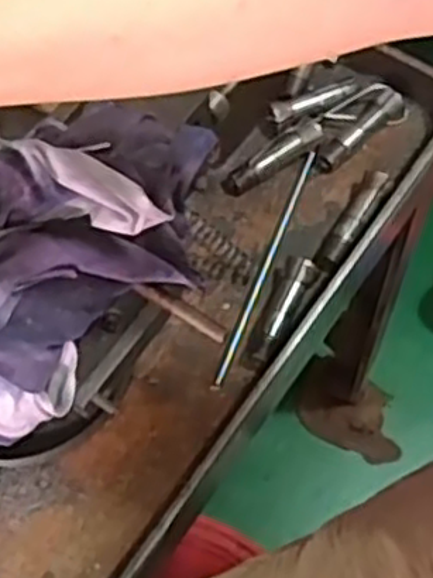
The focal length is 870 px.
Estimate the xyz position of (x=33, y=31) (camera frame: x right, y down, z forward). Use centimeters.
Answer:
(-4.9, -6.9, 22.7)

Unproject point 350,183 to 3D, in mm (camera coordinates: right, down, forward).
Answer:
(99, -79, 641)

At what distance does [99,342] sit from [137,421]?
0.550 ft

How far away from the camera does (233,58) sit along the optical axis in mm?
245

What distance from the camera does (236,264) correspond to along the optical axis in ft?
2.00

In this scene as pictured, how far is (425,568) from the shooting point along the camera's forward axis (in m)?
0.38

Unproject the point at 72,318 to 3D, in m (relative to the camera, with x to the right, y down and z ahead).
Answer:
(-0.060, 0.012, 0.363)

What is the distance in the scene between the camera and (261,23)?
23.3 centimetres

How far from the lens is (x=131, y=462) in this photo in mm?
569

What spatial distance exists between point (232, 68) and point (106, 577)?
38.4 cm

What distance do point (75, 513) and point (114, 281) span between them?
23.5 centimetres

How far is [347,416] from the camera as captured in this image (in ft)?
4.05

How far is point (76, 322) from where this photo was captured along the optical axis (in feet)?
1.20

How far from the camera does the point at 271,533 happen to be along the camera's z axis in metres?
1.18

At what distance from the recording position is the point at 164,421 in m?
0.57
